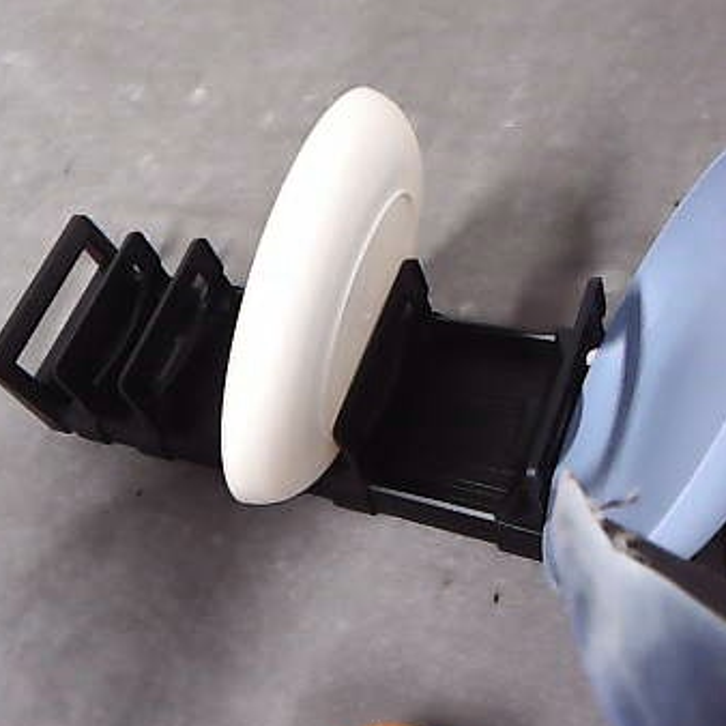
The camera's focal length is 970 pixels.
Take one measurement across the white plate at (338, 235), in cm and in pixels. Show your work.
Actual size ≈ 18.4 cm
Edge pixels: (238, 497), (394, 103)
Size in the image = √((394 − 238)² + (497 − 103)²) = 424 px
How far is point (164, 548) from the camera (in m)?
0.54
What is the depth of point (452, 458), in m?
0.49
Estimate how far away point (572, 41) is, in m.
0.63
